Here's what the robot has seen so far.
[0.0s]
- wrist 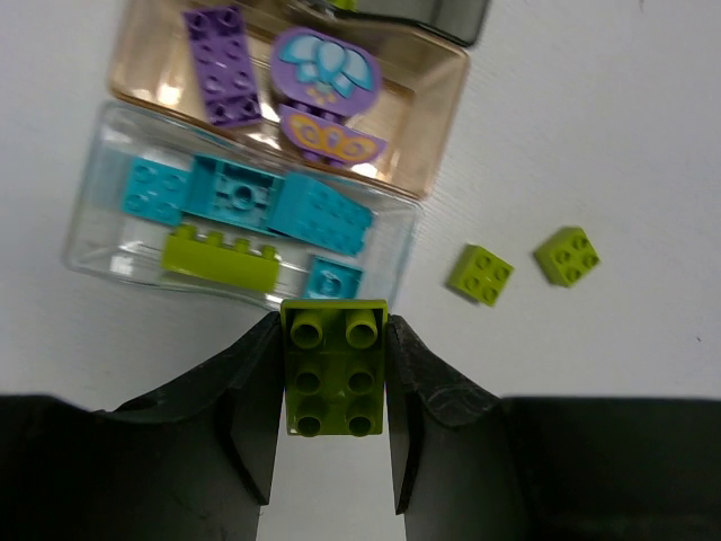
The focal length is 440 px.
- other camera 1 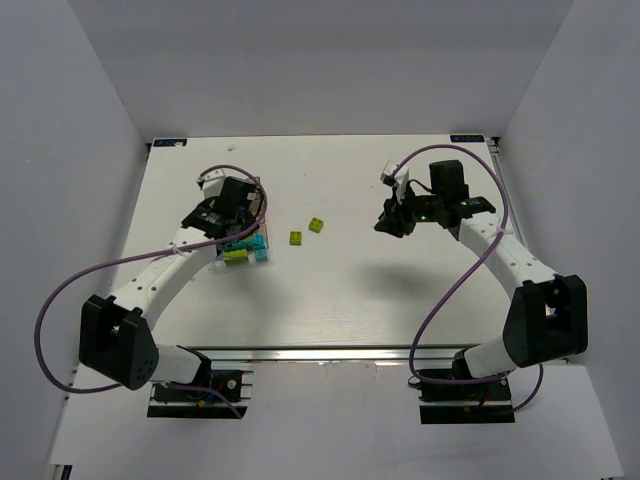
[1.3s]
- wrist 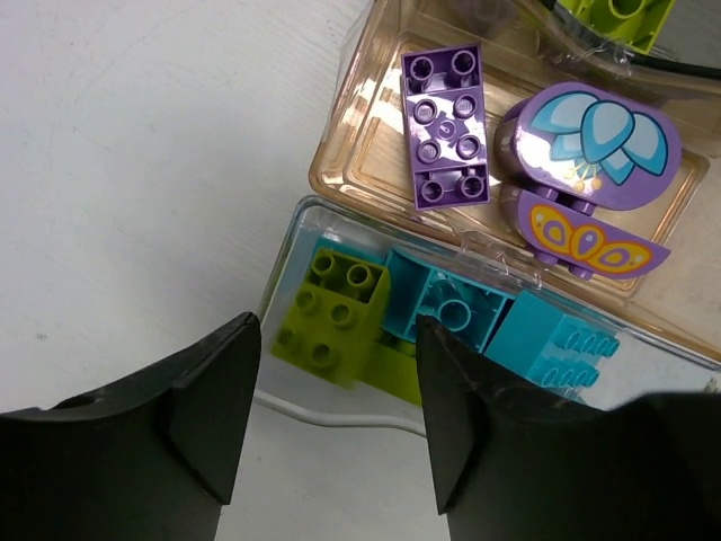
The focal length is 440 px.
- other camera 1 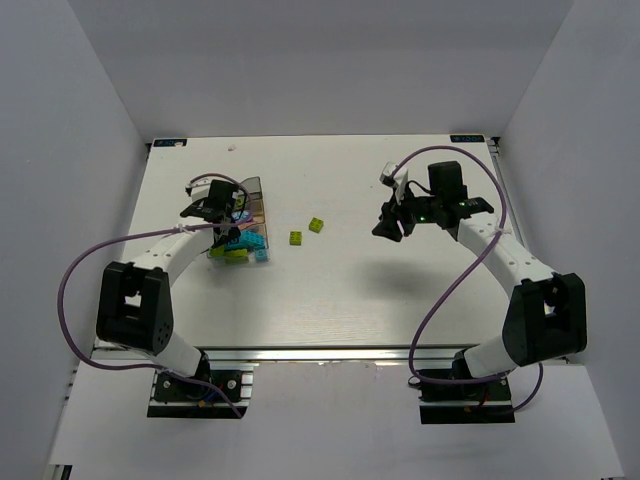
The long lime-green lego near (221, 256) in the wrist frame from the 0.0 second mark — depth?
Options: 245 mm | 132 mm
245 mm
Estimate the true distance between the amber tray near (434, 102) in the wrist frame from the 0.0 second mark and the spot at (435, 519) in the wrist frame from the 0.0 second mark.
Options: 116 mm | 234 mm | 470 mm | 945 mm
234 mm
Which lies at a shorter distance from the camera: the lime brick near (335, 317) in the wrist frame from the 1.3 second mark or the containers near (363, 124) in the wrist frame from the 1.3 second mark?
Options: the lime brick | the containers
the lime brick
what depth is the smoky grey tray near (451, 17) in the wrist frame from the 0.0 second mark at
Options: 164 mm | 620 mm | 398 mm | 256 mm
256 mm
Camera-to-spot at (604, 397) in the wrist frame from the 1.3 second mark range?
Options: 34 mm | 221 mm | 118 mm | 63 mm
221 mm
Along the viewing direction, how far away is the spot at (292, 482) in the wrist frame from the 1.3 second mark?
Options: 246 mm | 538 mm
246 mm
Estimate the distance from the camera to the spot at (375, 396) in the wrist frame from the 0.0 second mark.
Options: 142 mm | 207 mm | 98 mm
142 mm
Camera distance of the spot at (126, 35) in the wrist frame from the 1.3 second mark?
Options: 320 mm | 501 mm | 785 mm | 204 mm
204 mm
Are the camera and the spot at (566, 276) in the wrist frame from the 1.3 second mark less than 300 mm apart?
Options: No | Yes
Yes
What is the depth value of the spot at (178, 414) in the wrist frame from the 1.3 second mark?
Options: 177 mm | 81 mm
81 mm
